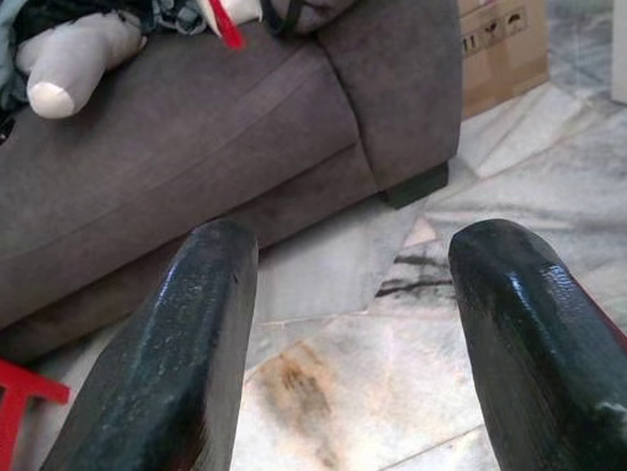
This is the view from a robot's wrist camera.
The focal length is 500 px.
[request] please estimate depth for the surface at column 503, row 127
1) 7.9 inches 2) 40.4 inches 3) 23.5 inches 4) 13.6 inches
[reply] 2
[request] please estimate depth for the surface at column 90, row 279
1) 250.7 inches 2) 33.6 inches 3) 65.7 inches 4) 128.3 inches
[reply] 2
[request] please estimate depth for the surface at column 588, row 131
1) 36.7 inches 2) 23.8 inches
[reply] 1
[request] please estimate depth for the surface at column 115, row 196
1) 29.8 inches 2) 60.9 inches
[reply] 1
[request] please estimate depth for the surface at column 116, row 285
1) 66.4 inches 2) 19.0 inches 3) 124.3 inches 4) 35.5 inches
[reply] 4
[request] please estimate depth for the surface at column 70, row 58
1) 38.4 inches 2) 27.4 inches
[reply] 2
